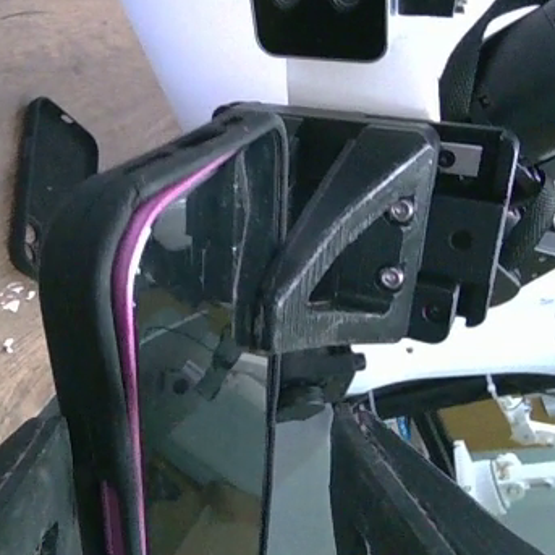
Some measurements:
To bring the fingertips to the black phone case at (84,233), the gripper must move 1.5 cm to the left, 3.5 cm up and 0.2 cm forward.
